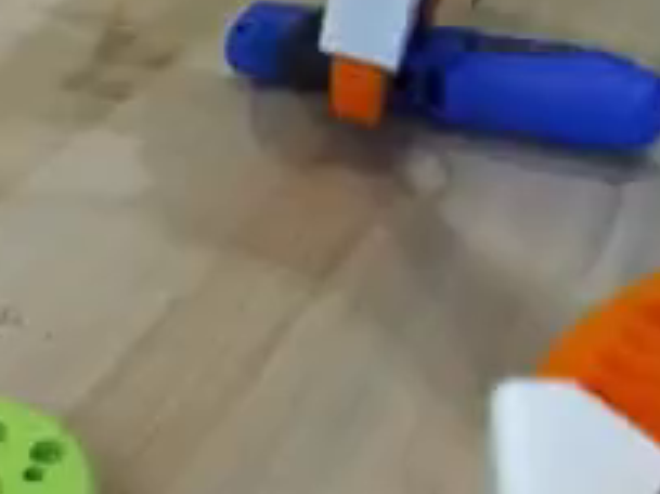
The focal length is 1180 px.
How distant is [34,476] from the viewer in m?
0.347

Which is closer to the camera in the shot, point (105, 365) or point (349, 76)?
point (105, 365)

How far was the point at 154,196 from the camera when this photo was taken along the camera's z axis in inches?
19.38

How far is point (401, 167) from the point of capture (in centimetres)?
52.2

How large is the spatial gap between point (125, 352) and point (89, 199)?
3.69 inches

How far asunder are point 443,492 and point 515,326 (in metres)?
0.088

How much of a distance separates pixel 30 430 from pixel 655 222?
0.275 meters

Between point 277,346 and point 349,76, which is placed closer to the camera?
point 277,346

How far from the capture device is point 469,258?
0.472m

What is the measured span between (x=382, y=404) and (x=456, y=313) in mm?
58

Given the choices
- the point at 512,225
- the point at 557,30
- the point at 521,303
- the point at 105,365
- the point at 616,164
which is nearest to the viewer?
the point at 105,365

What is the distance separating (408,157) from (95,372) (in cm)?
18.6

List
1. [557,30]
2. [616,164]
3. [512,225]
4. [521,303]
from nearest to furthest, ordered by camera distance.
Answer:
[521,303] → [512,225] → [616,164] → [557,30]

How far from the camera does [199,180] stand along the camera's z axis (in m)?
0.505

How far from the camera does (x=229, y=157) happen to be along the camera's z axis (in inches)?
20.51

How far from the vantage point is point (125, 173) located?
0.504 metres

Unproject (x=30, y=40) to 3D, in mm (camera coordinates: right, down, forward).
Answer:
(-145, -101, 595)

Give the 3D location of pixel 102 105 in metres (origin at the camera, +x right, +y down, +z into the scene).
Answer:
(-0.102, -0.064, 0.550)

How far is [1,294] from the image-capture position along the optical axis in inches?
17.24

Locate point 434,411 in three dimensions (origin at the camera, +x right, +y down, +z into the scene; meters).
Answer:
(0.036, 0.056, 0.400)

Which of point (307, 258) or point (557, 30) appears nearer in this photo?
point (307, 258)

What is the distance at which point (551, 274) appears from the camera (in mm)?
464

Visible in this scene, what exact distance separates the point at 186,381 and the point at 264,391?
27 millimetres
